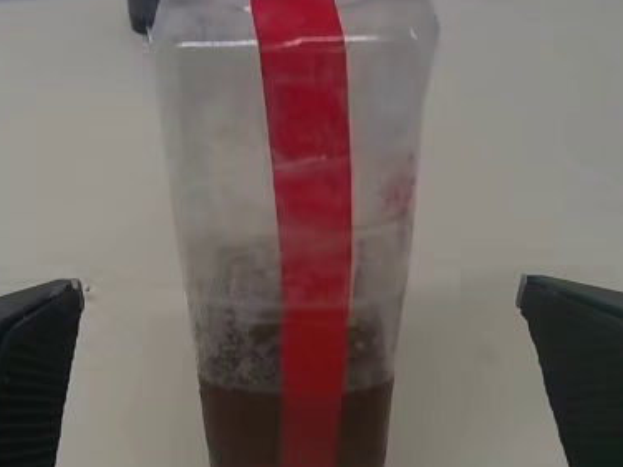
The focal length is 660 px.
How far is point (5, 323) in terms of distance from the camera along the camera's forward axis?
7.3cm

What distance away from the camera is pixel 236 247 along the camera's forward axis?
0.382ft

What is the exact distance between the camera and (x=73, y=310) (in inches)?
3.90

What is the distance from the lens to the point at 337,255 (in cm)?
11.7

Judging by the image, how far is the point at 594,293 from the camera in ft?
0.298

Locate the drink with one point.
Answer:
(241, 454)

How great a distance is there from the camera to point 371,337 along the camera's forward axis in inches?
5.14

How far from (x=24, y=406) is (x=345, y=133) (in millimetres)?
61

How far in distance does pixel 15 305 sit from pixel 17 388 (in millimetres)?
13

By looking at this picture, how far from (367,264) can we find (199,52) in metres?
0.048

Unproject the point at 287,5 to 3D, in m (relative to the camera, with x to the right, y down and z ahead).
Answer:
(-0.004, -0.034, 0.097)

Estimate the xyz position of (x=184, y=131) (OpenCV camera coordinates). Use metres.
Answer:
(-0.021, -0.017, 0.106)

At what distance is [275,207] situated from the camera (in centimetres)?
11.1

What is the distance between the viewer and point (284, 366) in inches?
5.17

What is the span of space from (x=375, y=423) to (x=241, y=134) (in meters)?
0.076
